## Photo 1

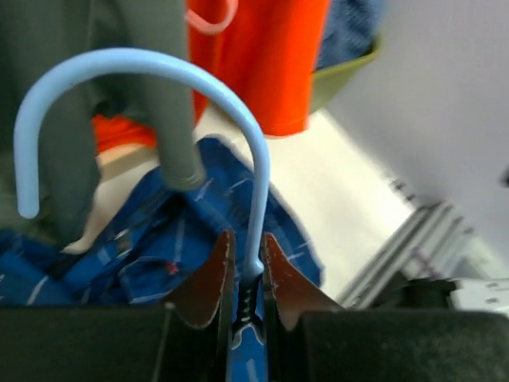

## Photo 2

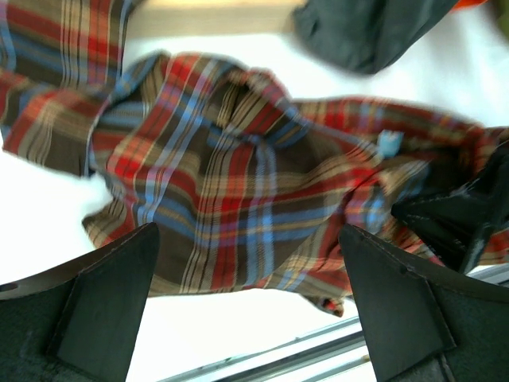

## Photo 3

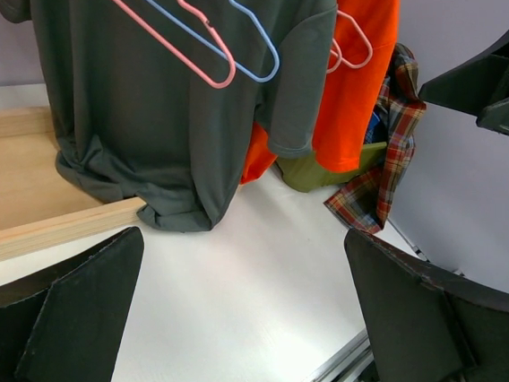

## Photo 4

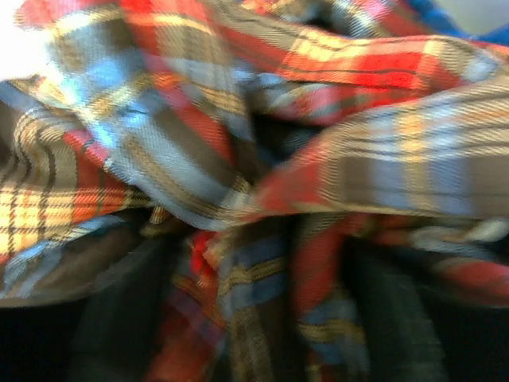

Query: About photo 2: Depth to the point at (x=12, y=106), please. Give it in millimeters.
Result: 293 millimetres
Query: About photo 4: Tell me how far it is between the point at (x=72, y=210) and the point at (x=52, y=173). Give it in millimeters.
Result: 14 millimetres
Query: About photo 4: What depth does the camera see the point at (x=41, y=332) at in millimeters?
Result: 63 millimetres
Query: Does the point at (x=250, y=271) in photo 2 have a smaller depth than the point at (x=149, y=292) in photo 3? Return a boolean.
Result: True
